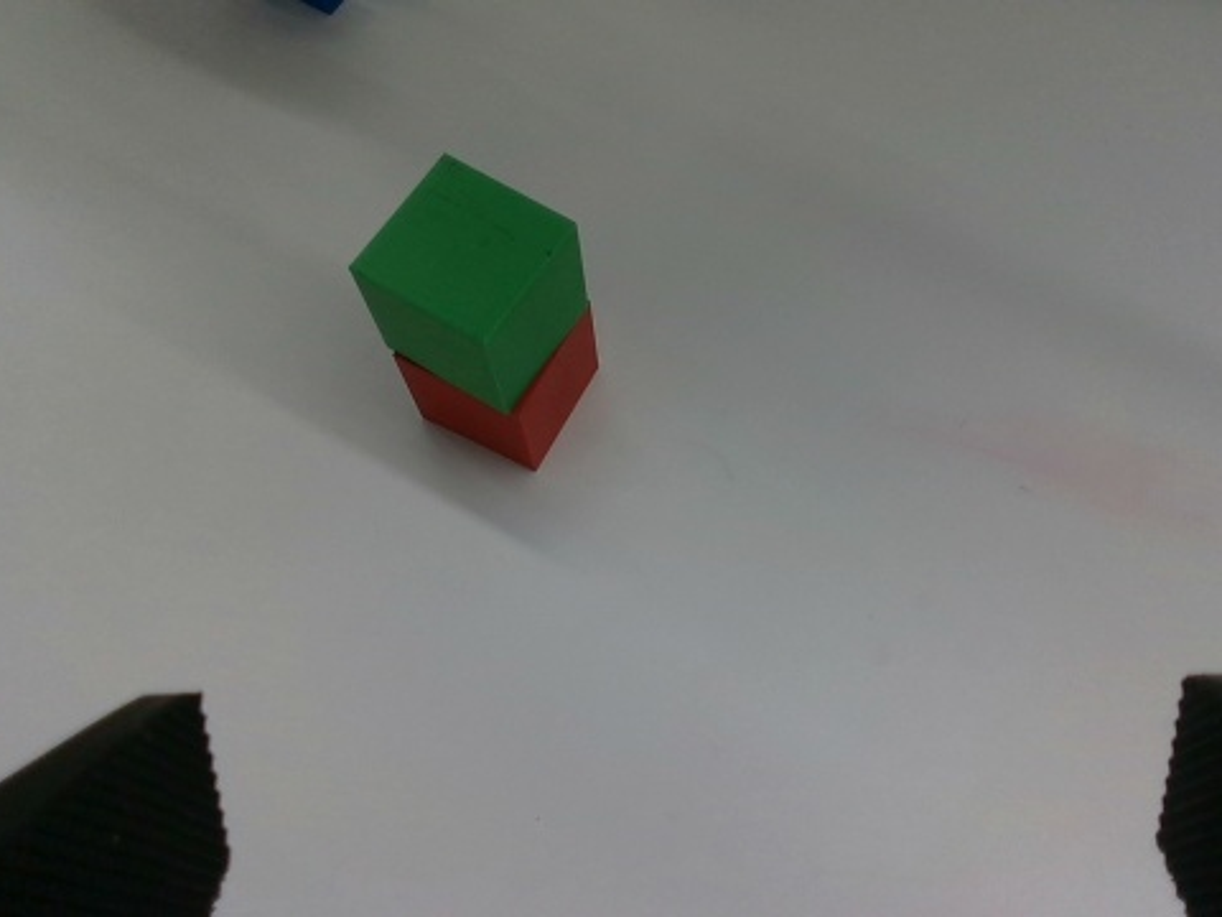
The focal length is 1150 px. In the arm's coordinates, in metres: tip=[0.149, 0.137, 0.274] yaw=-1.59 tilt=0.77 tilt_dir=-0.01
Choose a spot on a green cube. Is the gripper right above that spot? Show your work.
Green cube: at (467, 271)
Spot straight below the gripper: (685, 899)
Offset right in the picture: about -0.065 m
Offset up in the picture: about 0.167 m
Picture right, in the arm's axes = (cos(yaw), sin(yaw)) = (cos(-1.59), sin(-1.59)) = (-0.019, -1.000)
Picture up, in the arm's axes = (-sin(yaw), cos(yaw)) = (1.000, -0.019)
Move = offset right * picture right + offset up * picture up = -0.065 * (-0.019, -1.000) + 0.167 * (1.000, -0.019) = (0.168, 0.062) m
Goal = tip + move = (0.149, 0.137) + (0.168, 0.062) = (0.317, 0.199) m
Length of the move = sqrt(0.168^2 + 0.062^2) = 0.179 m
Lined up (within 0.02 m)? 0.179 >= 0.02, so no
